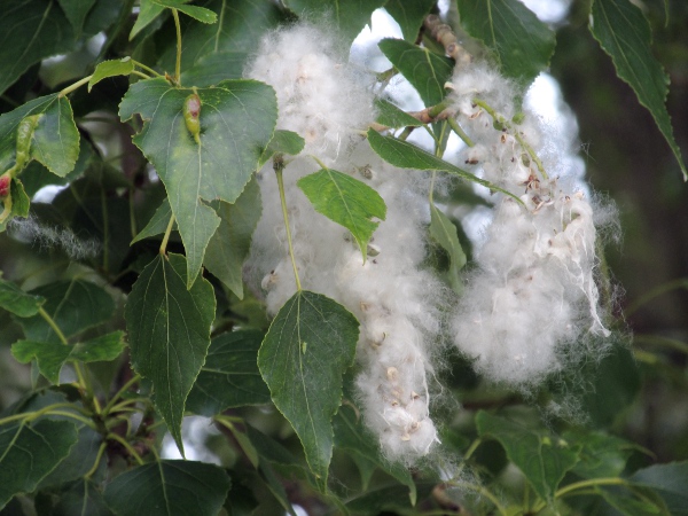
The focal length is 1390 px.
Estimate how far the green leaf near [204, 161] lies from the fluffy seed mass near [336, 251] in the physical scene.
9.7 centimeters.
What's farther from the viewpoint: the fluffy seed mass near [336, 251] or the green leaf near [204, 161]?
The fluffy seed mass.
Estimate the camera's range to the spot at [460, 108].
57.2 centimeters.
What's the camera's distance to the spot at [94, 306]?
69.0 centimeters.
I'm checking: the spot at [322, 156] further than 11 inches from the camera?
Yes.
